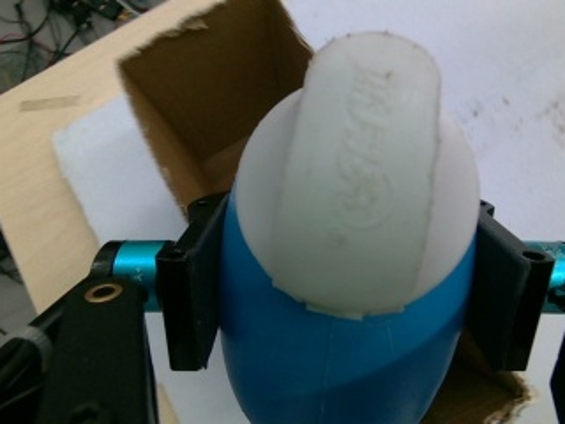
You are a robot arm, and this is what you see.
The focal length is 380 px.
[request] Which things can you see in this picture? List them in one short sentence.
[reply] I can see a blue and white container, black gripper jaws, a cardboard box, white paper, a wooden surface and some wires.
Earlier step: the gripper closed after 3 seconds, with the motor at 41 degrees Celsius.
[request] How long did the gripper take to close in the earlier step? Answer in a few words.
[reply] 3 seconds
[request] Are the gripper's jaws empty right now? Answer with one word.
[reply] No
[request] Can you tell if the spot at (361, 166) is more than 0.09 m away from the camera?
[reply] no
[request] What's the camera's distance to the carton at (193, 113)? Round it.
[reply] 0.28 m
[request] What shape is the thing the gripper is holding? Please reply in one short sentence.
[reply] It has a rounded, oval shape.
